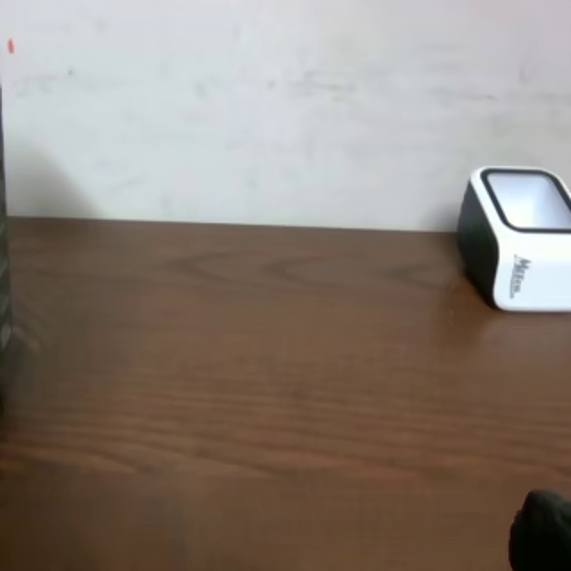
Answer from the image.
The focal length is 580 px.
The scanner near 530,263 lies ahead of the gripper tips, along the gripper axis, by 36.0 cm.
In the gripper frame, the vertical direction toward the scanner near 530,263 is down.
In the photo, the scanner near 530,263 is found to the right of the gripper.
